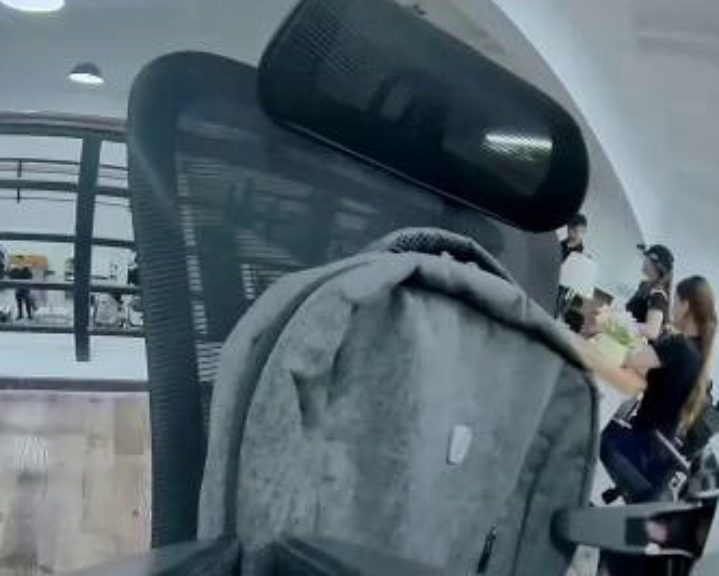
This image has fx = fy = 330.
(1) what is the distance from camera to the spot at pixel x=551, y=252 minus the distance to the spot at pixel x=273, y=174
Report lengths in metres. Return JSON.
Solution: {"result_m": 0.213}
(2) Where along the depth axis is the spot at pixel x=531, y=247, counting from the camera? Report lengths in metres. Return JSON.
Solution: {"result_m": 0.435}
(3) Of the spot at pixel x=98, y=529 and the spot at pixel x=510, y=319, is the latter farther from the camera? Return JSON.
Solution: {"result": false}
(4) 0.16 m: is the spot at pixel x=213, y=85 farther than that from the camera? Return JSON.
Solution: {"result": true}
